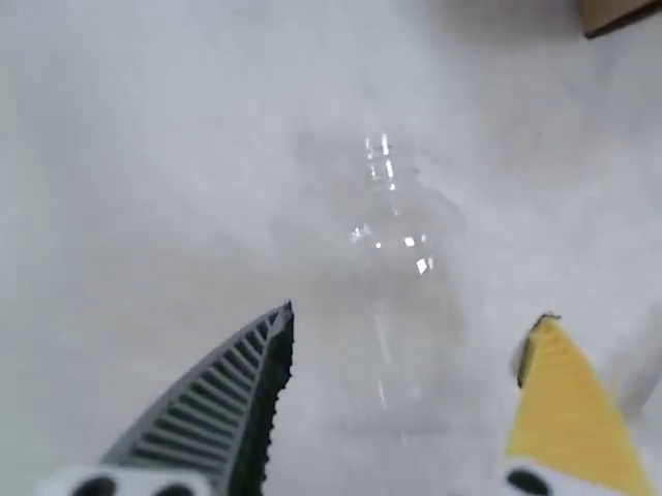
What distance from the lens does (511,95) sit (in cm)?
13.8

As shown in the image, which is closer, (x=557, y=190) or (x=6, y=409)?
(x=557, y=190)

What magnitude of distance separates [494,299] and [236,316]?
9.2cm

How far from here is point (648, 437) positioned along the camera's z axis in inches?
6.21

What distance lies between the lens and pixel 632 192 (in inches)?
5.49

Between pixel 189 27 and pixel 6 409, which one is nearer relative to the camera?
pixel 189 27

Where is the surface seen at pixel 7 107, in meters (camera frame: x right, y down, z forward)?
(-0.116, -0.051, 0.167)

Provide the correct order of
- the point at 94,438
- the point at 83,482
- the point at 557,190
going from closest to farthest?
the point at 83,482 → the point at 557,190 → the point at 94,438

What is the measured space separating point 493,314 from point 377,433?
0.064 metres

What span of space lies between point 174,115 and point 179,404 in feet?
0.337

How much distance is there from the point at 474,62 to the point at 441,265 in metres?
0.063

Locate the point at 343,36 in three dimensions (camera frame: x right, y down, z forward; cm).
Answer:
(0.4, -6.5, 14.2)

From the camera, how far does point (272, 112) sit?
15.1 centimetres

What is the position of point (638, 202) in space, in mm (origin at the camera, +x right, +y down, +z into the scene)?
(91, -14, 140)

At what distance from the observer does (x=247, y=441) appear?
88 millimetres

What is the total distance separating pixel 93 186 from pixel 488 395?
0.159m

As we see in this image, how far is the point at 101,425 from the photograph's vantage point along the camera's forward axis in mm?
198

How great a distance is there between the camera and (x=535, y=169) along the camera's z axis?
14.2 cm

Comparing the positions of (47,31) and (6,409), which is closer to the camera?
(47,31)

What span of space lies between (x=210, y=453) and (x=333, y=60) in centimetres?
11.5

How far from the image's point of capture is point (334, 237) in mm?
159

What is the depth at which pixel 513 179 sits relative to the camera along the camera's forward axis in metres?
0.144

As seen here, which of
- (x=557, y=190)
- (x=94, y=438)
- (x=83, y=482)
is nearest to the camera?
(x=83, y=482)
